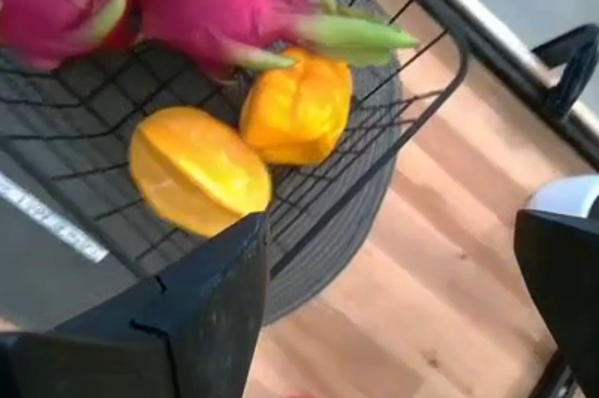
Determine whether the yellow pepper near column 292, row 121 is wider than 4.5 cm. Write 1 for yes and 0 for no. 1
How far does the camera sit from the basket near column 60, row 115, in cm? 34.9 cm.
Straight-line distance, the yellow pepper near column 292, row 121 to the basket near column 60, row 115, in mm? 172 mm.
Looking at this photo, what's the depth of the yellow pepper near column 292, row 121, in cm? 32.9 cm.
